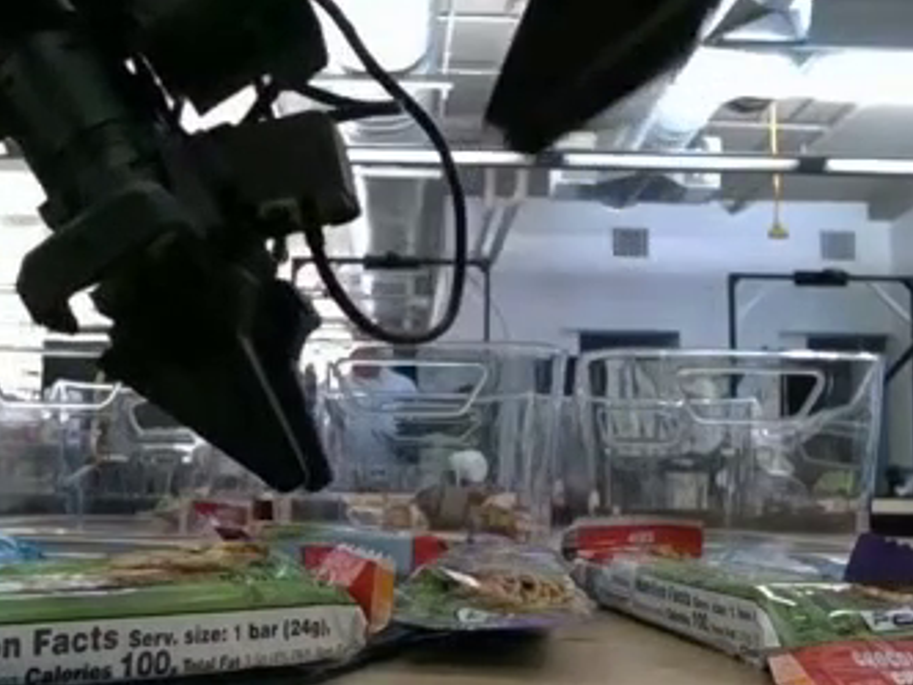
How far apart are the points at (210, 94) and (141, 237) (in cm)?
13.0
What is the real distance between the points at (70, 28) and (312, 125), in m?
0.108
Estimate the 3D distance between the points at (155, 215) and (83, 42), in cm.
13.6
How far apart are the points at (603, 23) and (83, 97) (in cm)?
19.4
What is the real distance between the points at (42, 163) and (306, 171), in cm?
10.6
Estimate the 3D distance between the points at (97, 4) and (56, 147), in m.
0.072
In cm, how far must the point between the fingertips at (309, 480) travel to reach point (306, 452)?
2.5
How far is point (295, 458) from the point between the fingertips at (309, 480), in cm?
2.8
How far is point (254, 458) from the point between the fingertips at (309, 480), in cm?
3.3
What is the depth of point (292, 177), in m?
0.331
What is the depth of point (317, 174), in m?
0.330
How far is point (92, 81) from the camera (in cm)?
34.7
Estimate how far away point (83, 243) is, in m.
0.265
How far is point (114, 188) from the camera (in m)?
0.265
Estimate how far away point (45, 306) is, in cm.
26.4
